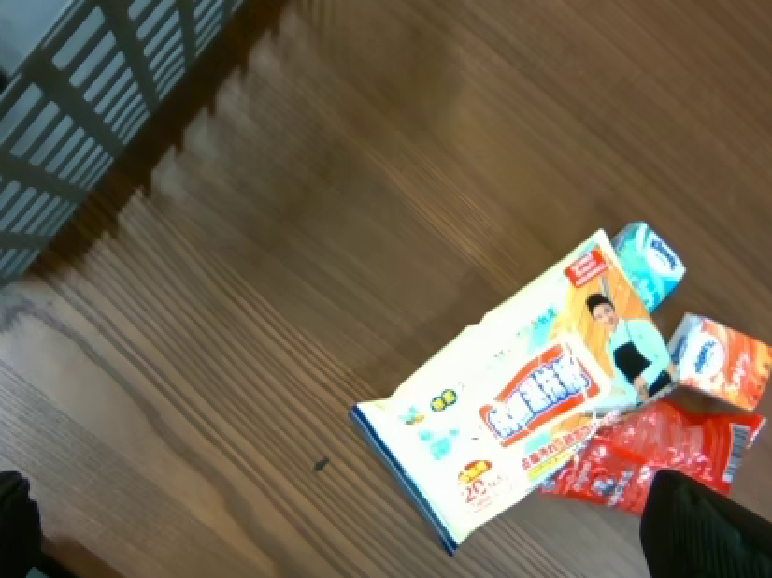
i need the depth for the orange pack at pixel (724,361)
451 mm
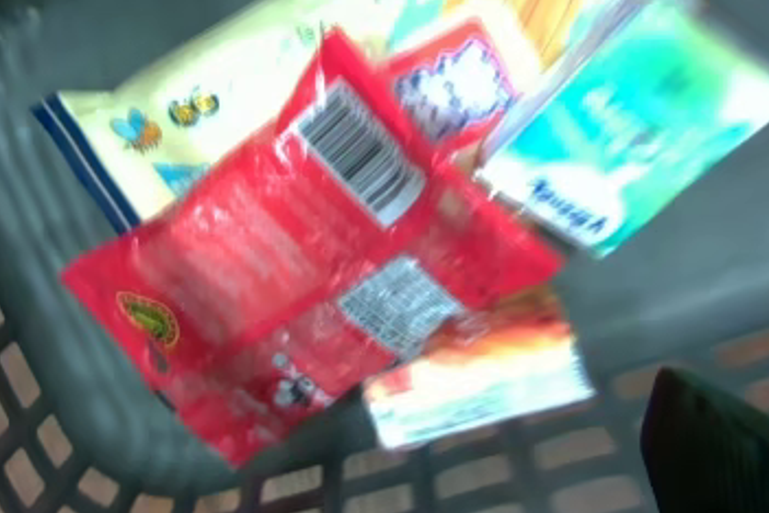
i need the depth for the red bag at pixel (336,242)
231 mm
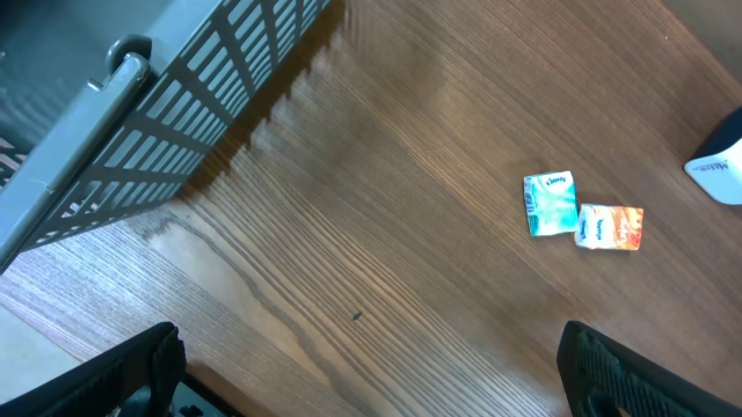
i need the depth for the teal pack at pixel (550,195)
438 mm
